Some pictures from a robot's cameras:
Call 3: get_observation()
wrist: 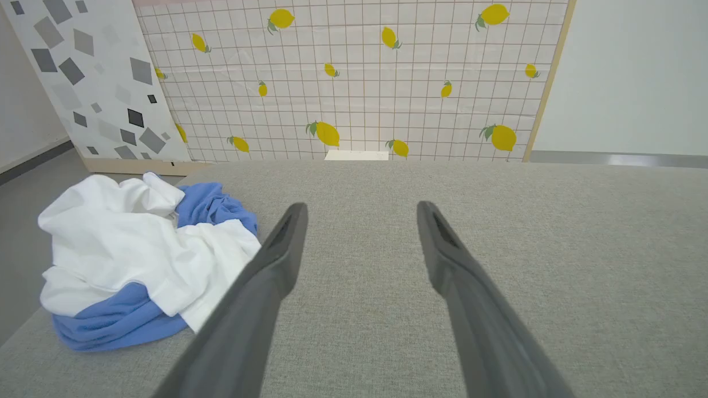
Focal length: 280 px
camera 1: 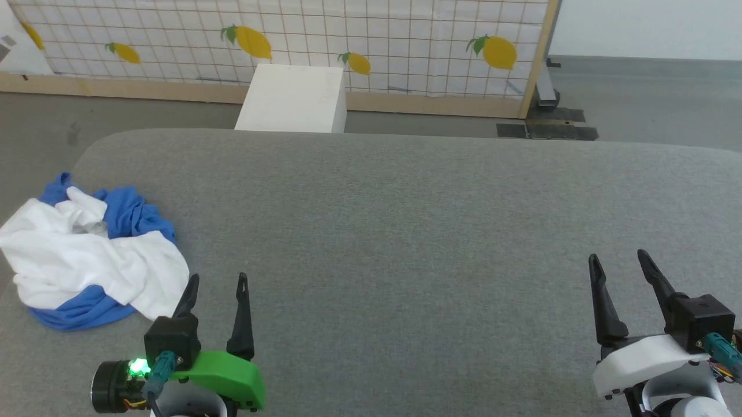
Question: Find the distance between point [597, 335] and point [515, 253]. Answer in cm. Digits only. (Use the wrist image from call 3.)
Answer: 8.8

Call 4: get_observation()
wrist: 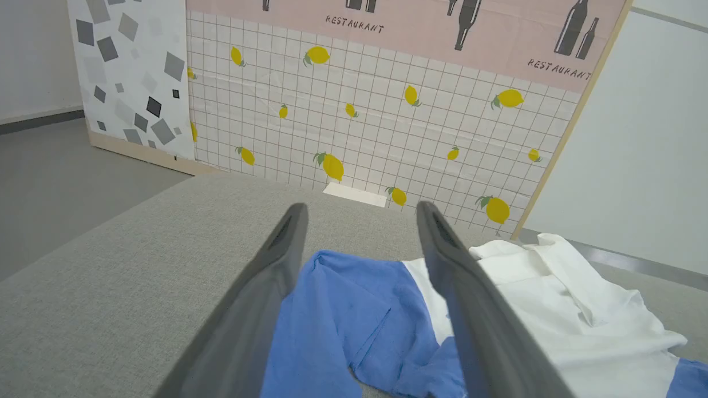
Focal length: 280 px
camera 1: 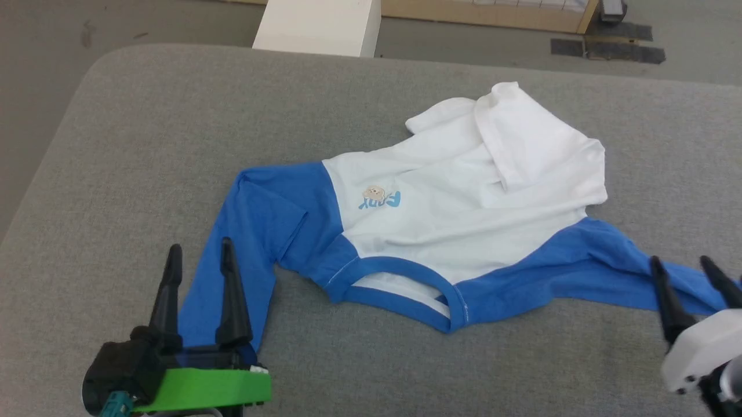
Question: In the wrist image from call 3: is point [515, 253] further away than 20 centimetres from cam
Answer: yes

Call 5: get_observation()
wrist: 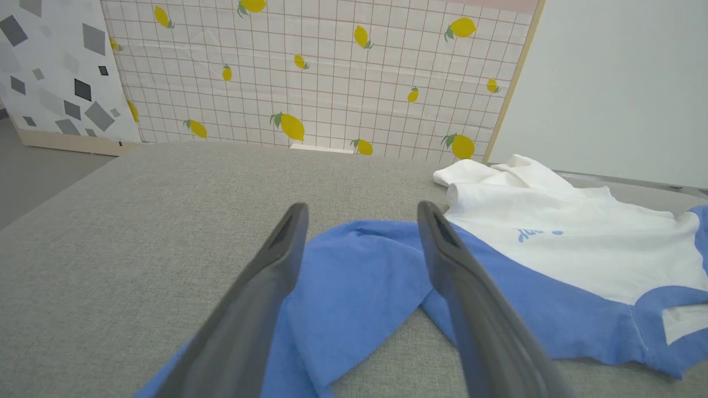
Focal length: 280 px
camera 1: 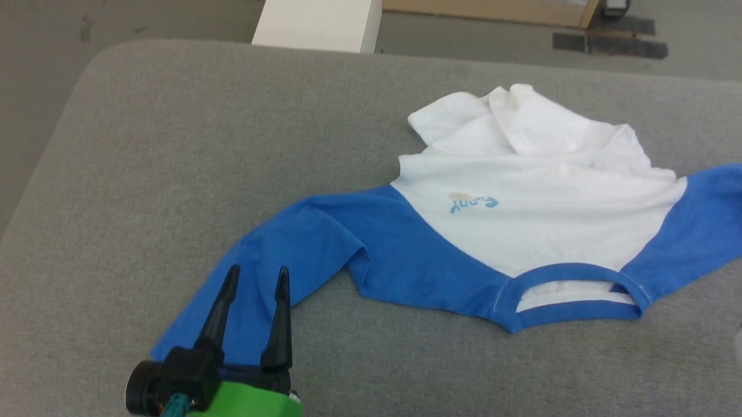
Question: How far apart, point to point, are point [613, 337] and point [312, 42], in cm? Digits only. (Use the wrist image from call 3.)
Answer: 89.5

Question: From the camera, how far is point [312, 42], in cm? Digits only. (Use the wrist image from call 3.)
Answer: 81.4

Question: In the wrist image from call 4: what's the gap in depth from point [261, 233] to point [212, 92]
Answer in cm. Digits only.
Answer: 61.5

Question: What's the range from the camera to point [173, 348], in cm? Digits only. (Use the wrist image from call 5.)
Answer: 18.2

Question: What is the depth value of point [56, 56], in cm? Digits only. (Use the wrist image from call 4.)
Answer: 122.8

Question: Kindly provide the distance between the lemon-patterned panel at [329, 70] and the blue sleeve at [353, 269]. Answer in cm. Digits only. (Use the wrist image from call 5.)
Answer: 77.3

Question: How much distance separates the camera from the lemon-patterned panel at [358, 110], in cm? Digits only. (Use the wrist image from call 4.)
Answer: 90.6

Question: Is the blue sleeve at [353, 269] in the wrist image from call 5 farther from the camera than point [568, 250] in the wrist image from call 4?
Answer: no

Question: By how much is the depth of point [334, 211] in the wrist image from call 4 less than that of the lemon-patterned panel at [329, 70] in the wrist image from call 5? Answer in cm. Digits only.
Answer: 40.0

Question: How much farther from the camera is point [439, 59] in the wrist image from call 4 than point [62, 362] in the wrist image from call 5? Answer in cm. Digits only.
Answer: 63.2

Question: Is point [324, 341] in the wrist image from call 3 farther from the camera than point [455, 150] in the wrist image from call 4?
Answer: no

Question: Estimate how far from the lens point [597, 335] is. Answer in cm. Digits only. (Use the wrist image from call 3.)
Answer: 20.8

